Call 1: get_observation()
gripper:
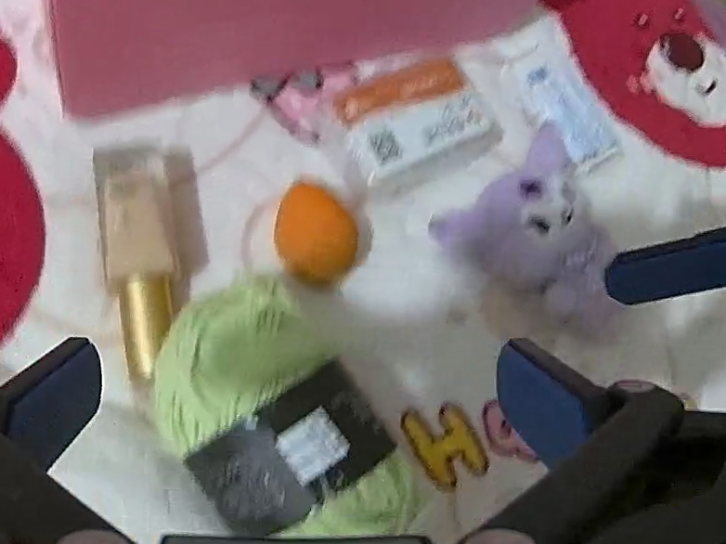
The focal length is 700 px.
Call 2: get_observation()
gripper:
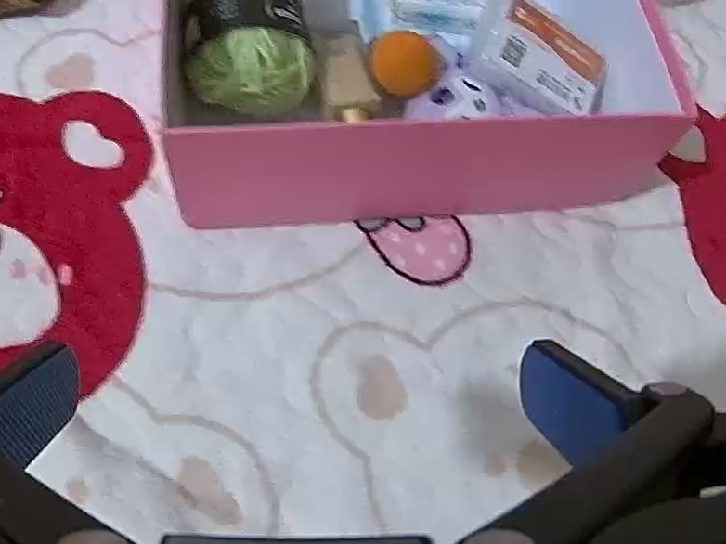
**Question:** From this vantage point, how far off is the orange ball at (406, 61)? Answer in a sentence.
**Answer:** The camera depth at the orange ball at (406, 61) is 16.0 inches.

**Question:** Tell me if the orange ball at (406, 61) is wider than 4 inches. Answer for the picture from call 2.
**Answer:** No

